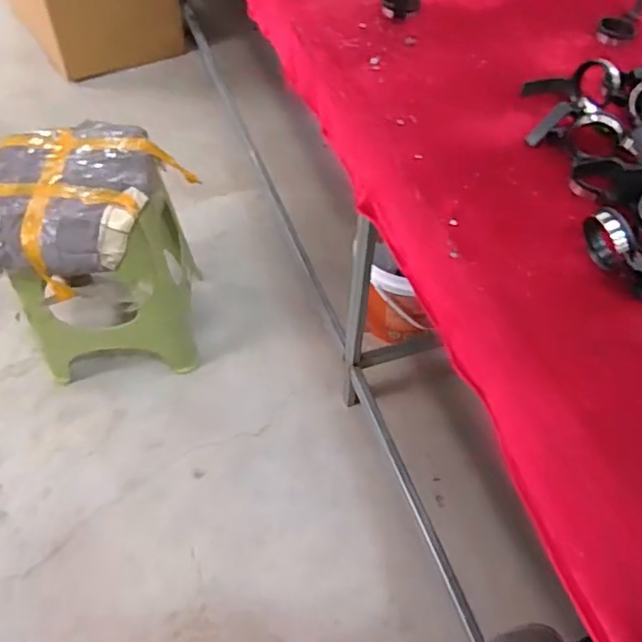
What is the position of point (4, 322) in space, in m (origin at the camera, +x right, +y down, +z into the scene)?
(-0.728, 0.007, 1.388)

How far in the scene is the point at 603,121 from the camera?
0.742m

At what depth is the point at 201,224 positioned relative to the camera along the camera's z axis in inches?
61.64

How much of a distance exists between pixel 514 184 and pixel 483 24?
38.1 centimetres

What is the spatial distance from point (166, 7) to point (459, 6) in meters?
1.238

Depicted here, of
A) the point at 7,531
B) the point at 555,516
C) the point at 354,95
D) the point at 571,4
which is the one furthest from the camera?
the point at 7,531

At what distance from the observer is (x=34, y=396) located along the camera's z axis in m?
1.294

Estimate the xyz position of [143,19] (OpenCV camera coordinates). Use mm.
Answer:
(-550, -938, 1904)

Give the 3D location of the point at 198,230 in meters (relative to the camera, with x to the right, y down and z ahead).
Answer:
(-0.317, -0.230, 1.552)

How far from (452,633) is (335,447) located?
1.356ft

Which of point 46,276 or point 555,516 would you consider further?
point 46,276

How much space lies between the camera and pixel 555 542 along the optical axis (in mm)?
553

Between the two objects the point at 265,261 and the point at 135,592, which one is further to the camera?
the point at 265,261

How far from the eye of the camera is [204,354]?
1.323 meters

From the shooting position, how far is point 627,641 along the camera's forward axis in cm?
47.5

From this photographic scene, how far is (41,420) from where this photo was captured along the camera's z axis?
4.125ft

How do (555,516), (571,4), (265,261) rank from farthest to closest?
(265,261)
(571,4)
(555,516)

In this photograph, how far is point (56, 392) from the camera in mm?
1300

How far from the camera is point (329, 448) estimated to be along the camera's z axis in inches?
47.43

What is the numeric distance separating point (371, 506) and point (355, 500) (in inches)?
1.38

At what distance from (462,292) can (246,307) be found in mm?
834

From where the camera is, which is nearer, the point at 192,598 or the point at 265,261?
the point at 192,598

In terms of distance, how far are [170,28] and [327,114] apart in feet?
4.237
